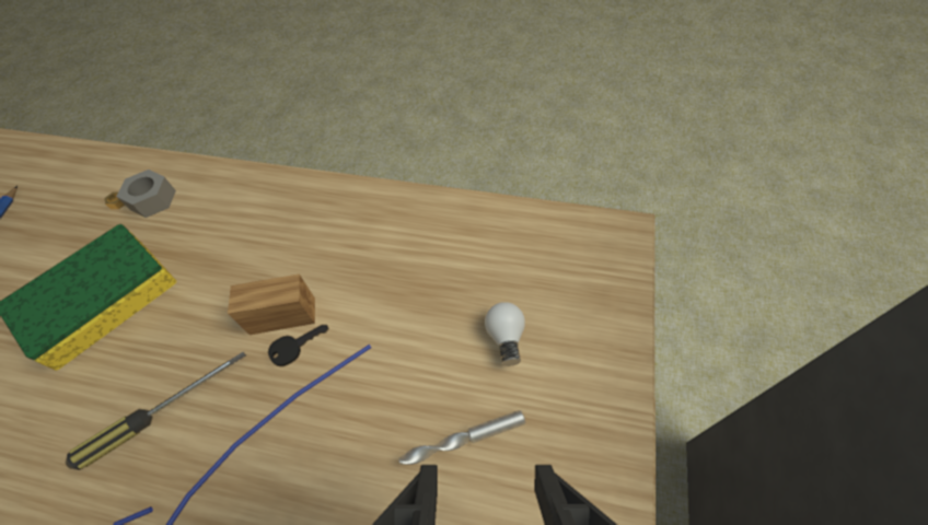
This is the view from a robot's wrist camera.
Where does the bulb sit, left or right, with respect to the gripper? right
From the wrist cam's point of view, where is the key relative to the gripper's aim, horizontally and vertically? left: 4.6 in and up: 0.3 in
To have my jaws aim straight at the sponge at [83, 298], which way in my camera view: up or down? up
